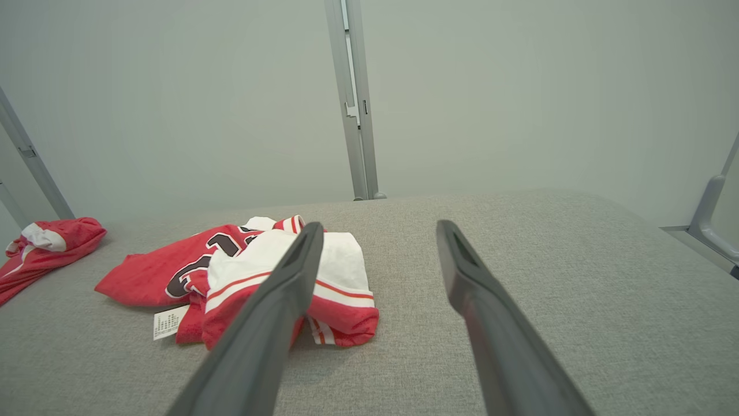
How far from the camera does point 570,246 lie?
0.331 m

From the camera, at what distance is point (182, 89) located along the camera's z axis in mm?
736

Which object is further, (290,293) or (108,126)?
(108,126)

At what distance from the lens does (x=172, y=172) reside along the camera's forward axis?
0.840 metres

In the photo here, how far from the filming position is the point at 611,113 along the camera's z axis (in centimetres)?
70.6

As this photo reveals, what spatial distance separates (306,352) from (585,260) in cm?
30.5

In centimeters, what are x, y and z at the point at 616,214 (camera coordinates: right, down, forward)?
(35.5, 1.1, 39.7)

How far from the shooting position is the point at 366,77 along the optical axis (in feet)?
2.336

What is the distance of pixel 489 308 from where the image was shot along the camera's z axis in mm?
72

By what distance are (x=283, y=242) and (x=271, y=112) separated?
607 mm

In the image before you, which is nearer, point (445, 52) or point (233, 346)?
point (233, 346)

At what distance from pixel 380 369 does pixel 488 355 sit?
0.183 metres

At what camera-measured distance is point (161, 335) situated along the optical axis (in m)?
0.251

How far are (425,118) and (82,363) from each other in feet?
2.459

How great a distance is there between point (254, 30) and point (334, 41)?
0.192 m

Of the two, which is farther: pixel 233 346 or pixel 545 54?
pixel 545 54

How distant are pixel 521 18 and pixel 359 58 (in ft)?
1.249

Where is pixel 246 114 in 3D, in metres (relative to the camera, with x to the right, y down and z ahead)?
(-0.325, -0.247, 0.757)

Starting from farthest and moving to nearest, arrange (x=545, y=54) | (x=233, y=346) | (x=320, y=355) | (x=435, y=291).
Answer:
(x=545, y=54) > (x=435, y=291) > (x=320, y=355) > (x=233, y=346)

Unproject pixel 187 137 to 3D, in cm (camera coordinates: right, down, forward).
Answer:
(-50.9, -19.3, 79.2)

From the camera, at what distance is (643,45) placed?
634 mm

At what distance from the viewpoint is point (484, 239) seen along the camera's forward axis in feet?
1.165

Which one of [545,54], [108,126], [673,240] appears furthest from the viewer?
[108,126]
